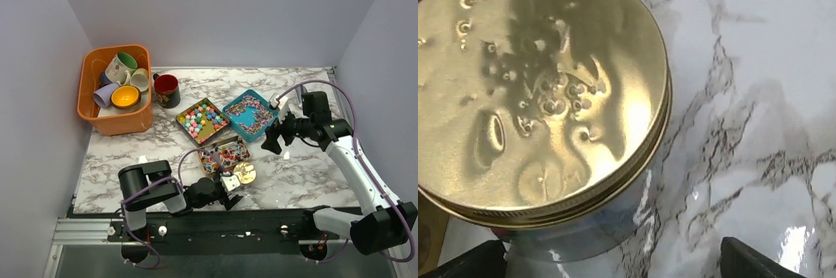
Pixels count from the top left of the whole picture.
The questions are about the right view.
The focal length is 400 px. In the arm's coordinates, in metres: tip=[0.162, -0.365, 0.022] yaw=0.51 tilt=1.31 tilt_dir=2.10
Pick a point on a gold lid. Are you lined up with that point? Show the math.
Gold lid: at (521, 93)
Spot straight below the gripper: (612, 248)
Offset right in the picture ≈ -0.018 m
Offset up in the picture ≈ 0.024 m
Picture right, in the arm's axes = (cos(yaw), sin(yaw)) = (cos(0.51), sin(0.51)) = (0.873, 0.488)
Picture up, in the arm's axes = (-sin(yaw), cos(yaw)) = (-0.488, 0.873)
Move = offset right × picture right + offset up × picture up = -0.018 × (0.873, 0.488) + 0.024 × (-0.488, 0.873) = (-0.027, 0.012) m
Goal = tip + move = (0.162, -0.365) + (-0.027, 0.012) = (0.135, -0.353) m
Length of the move = √((-0.027)² + 0.012²) = 0.030 m
Lined up (within 0.02 m)? 0.030 ≥ 0.02, so no
